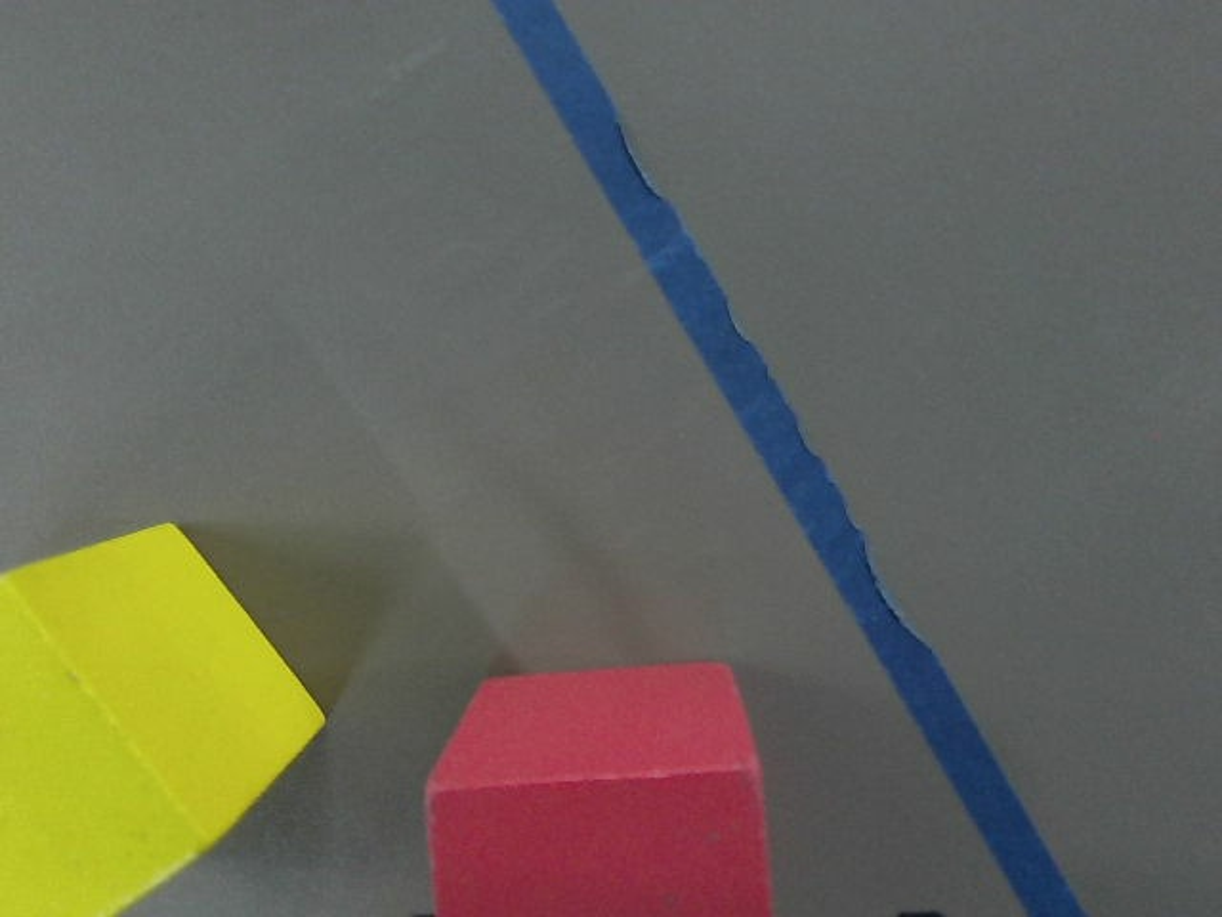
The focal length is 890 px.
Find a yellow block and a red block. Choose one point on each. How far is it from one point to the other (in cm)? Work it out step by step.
Yellow block: pixel (149, 707), depth ≈ 13.7 cm
Red block: pixel (596, 793), depth ≈ 12.6 cm
Gap across the image ≈ 7.0 cm
Depth gap = 13.7 − 12.6 = 1.1 cm
Straight-line distance = √(gap across the image² + depth gap²) = √(7.0² + 1.1²) = 7.1 cm
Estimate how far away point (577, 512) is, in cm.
17.5
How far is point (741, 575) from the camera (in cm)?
17.6
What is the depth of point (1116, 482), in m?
0.17
